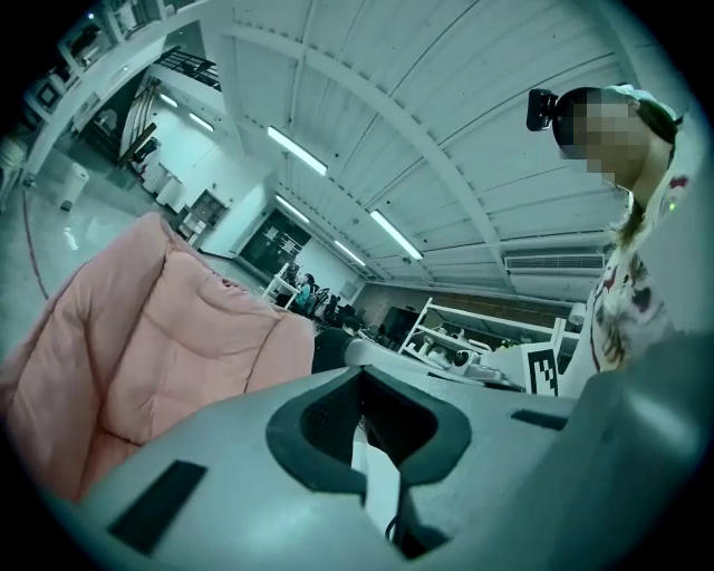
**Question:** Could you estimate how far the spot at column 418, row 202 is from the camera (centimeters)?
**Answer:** It's 224.9 cm away.

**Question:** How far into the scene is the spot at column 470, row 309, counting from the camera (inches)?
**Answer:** 107.3 in.

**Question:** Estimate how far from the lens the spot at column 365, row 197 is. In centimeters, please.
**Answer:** Looks like 286.3 cm.

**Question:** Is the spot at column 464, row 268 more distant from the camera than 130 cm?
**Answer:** Yes.

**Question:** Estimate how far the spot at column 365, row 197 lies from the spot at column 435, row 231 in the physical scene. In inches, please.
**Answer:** Somewhere around 54.3 in.

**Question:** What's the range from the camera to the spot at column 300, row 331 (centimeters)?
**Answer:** Roughly 51.2 cm from the viewpoint.

